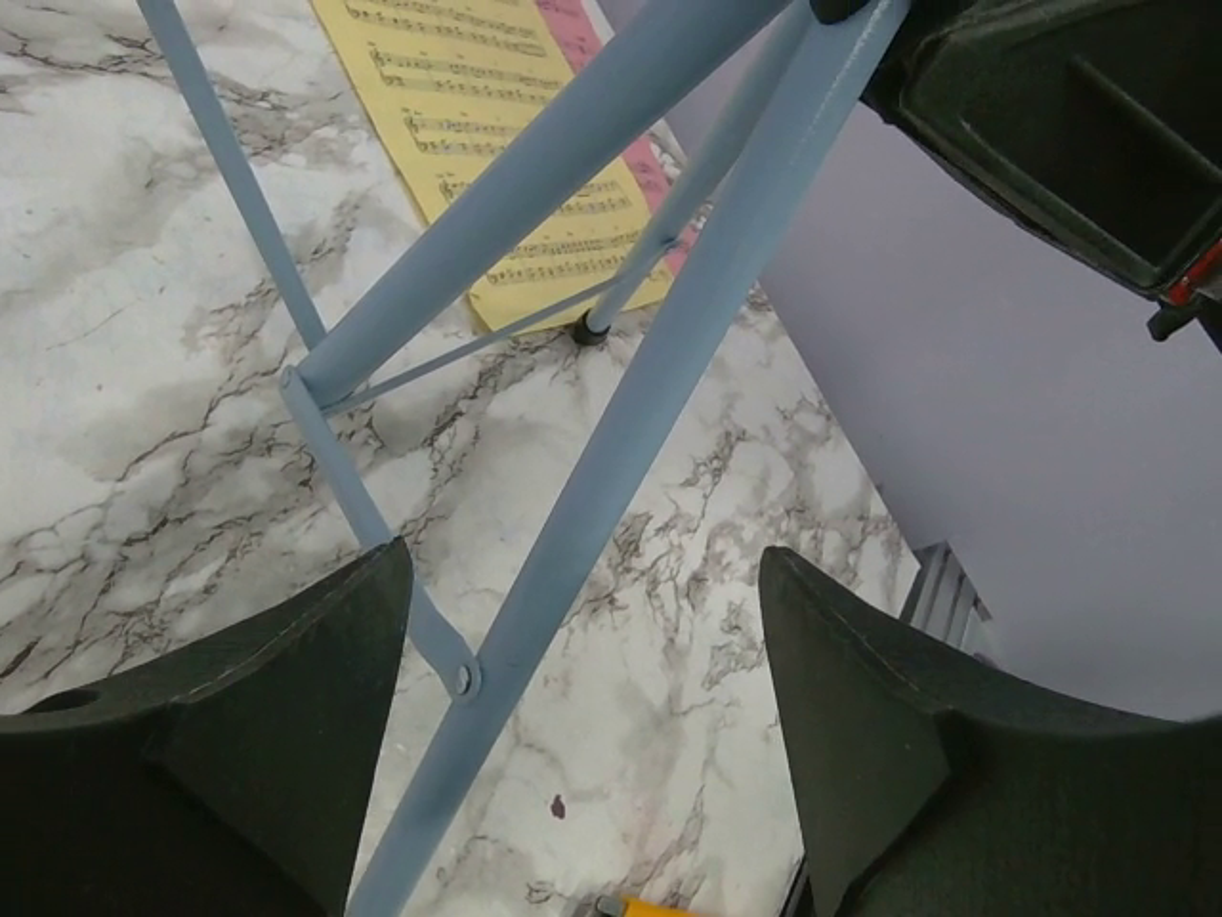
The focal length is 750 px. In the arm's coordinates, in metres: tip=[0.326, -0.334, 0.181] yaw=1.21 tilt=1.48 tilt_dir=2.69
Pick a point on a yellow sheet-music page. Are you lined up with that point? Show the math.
Yellow sheet-music page: at (451, 75)
Spot straight below the gripper: (562, 572)
Gap right in the image ~ 0.013 m (as if seen from straight overhead; perspective puts the point's pixel left of the landing spot)
Gap up in the image ~ 0.378 m
Image right, in the arm's axes = (cos(yaw), sin(yaw)) = (cos(1.21), sin(1.21)) = (0.353, 0.936)
Image up, in the arm's axes = (-sin(yaw), cos(yaw)) = (-0.936, 0.353)
Move = gap right * image right + gap up * image up = 0.013 * (0.353, 0.936) + 0.378 * (-0.936, 0.353) = (-0.349, 0.146) m
Goal = tip + move = (0.326, -0.334) + (-0.349, 0.146) = (-0.023, -0.188) m
Length of the move = sqrt((-0.349)**2 + 0.146**2) = 0.378 m
Lined up (within 0.02 m)? 0.378 >= 0.02, so no
